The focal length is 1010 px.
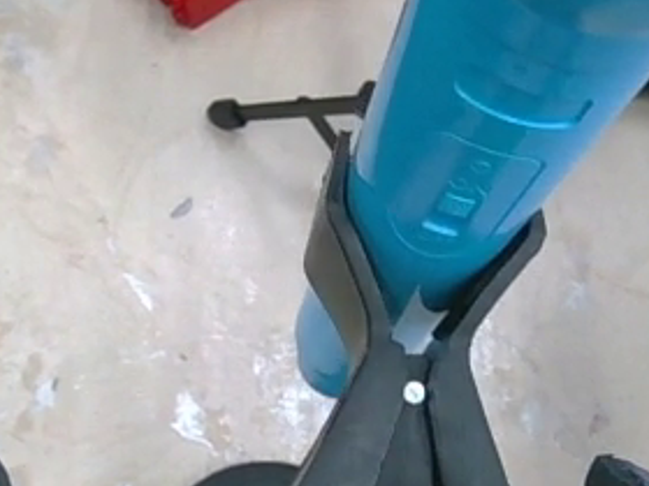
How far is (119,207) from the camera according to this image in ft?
1.699

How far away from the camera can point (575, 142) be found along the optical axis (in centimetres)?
14.2

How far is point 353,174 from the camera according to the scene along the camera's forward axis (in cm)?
18.4

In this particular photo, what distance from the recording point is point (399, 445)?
6.94 inches

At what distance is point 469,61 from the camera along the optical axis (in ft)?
0.432

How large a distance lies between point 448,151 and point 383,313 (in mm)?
43

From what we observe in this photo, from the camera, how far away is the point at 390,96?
157mm

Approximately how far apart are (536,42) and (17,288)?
0.412 meters

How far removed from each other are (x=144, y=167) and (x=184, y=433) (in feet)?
0.473

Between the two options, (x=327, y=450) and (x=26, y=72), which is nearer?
(x=327, y=450)

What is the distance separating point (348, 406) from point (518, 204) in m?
0.048

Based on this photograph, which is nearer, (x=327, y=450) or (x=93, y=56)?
(x=327, y=450)

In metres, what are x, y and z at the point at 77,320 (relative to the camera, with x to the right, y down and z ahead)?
(-0.121, 0.039, 0.489)

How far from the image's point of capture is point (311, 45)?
57.8 cm

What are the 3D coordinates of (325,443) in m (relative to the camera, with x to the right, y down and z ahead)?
(0.000, 0.036, 0.176)

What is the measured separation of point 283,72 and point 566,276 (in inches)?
7.46

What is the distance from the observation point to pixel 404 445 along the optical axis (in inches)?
6.95

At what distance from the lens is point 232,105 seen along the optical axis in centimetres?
52.9

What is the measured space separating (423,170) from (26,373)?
361 millimetres

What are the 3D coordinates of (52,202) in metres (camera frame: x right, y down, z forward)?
(-0.138, -0.020, 0.513)
